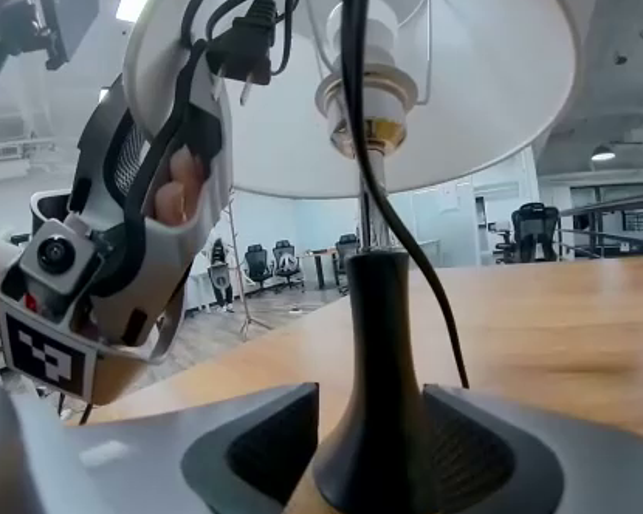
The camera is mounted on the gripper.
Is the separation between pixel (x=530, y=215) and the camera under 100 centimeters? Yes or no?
No
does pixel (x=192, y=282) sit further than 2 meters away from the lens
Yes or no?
Yes
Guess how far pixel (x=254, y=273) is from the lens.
503.4 centimeters
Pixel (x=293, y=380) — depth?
27.1 centimeters
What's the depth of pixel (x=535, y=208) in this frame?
176.9 centimeters
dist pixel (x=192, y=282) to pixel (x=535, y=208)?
529.8 centimeters
